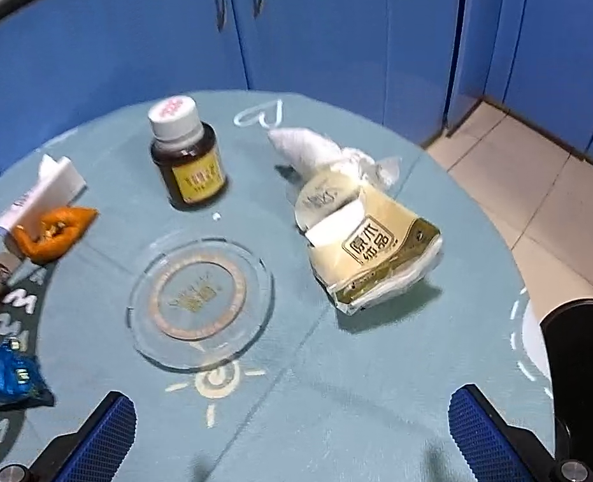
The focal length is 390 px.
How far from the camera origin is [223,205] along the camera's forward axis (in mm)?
261

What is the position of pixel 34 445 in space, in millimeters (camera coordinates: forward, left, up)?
(160, 147, -110)

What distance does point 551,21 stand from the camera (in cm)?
94.7

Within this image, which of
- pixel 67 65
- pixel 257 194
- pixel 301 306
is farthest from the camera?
pixel 67 65

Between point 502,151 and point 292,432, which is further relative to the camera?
point 502,151

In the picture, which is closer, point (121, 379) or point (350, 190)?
point (121, 379)

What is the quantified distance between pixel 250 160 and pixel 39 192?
166 millimetres

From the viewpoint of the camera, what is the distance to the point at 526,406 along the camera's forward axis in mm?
155

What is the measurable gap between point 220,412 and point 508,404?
0.461 ft

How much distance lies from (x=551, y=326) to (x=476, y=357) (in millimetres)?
243

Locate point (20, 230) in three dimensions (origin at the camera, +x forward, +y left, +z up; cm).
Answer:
(23.4, 20.0, 1.3)

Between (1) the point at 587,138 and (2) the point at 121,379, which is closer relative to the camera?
(2) the point at 121,379

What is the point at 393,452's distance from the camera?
0.498ft

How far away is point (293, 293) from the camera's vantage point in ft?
0.693

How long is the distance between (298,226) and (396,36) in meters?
0.733

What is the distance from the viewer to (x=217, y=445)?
0.527 ft

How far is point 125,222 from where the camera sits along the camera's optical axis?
0.262m

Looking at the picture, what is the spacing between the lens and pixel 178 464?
15.5 centimetres

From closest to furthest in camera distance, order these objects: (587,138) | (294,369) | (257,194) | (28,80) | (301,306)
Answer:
1. (294,369)
2. (301,306)
3. (257,194)
4. (28,80)
5. (587,138)

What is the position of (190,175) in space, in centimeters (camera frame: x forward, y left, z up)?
(23.8, 6.6, 4.2)

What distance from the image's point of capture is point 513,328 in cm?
18.3

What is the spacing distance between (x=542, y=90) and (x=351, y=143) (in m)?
1.297

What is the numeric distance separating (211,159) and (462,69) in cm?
109.3
